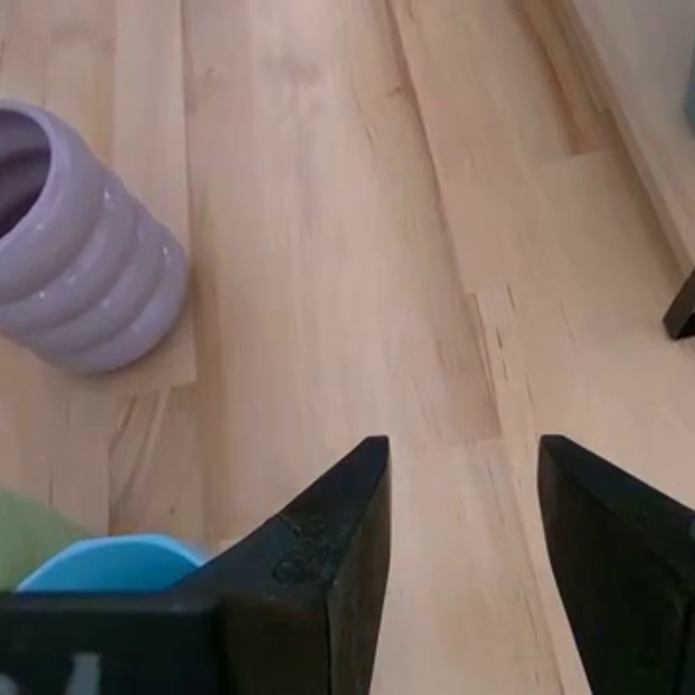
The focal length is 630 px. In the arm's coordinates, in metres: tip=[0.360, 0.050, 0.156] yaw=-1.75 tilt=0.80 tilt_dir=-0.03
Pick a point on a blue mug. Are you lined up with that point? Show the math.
Blue mug: pixel (118, 562)
Going straight down, the gripper lands at: (500, 563)
Offset right in the picture ≈ -0.113 m
Offset up in the picture ≈ -0.008 m
Picture right, in the arm's axes = (cos(yaw), sin(yaw)) = (cos(-1.75), sin(-1.75)) = (-0.178, -0.984)
Picture up, in the arm's axes = (-sin(yaw), cos(yaw)) = (0.984, -0.178)
Move = offset right × picture right + offset up × picture up = -0.113 × (-0.178, -0.984) + (-0.008) × (0.984, -0.178) = (0.012, 0.113) m
Goal = tip + move = (0.360, 0.050) + (0.012, 0.113) = (0.372, 0.163) m
Length of the move = √(0.012² + 0.113²) = 0.114 m
Lined up (within 0.02 m)? 0.114 ≥ 0.02, so no
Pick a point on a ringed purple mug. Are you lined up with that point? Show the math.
Ringed purple mug: pixel (16, 234)
Going straight down, the gripper lands at: (500, 563)
Offset right in the picture ≈ -0.164 m
Offset up in the picture ≈ 0.102 m
Picture right, in the arm's axes = (cos(yaw), sin(yaw)) = (cos(-1.75), sin(-1.75)) = (-0.178, -0.984)
Picture up, in the arm's axes = (-sin(yaw), cos(yaw)) = (0.984, -0.178)
Move = offset right × picture right + offset up × picture up = -0.164 × (-0.178, -0.984) + 0.102 × (0.984, -0.178) = (0.130, 0.143) m
Goal = tip + move = (0.360, 0.050) + (0.130, 0.143) = (0.490, 0.193) m
Length of the move = √(0.130² + 0.143²) = 0.193 m
Lined up (within 0.02 m)? 0.193 ≥ 0.02, so no
